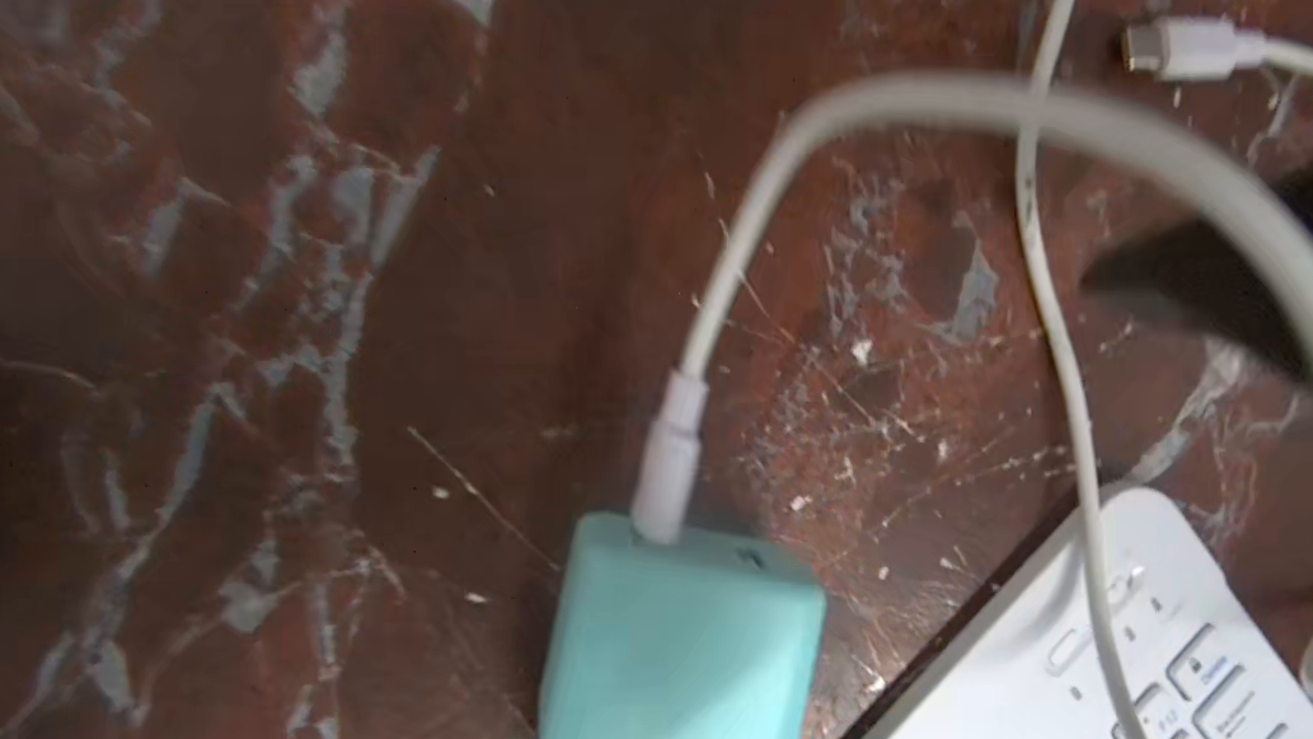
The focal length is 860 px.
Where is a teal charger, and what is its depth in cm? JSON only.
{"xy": [678, 679], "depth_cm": 13.3}
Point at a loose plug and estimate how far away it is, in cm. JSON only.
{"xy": [1192, 48], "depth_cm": 16.9}
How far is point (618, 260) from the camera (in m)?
0.154
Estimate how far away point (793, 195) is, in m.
0.161
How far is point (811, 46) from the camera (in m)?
0.159
